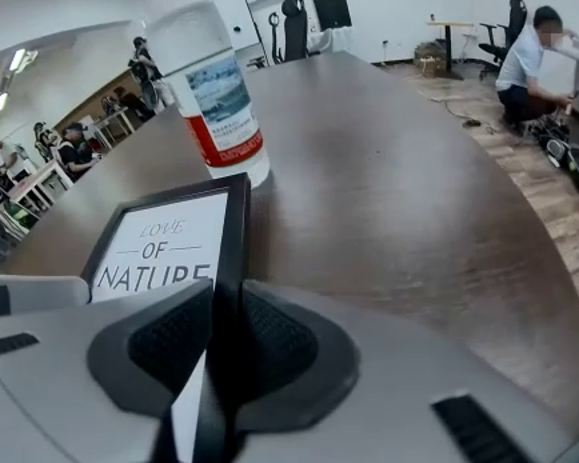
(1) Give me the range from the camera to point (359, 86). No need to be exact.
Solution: about 0.3 m
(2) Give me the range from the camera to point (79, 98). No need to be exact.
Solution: about 2.5 m
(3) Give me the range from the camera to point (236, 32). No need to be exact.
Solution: about 2.1 m
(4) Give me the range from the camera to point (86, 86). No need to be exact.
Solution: about 2.3 m
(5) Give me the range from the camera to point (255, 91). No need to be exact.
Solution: about 0.4 m
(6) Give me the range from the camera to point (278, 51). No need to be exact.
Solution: about 2.1 m
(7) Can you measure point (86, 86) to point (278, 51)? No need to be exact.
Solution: about 4.7 m
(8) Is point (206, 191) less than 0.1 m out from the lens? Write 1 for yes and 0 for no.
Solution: 0
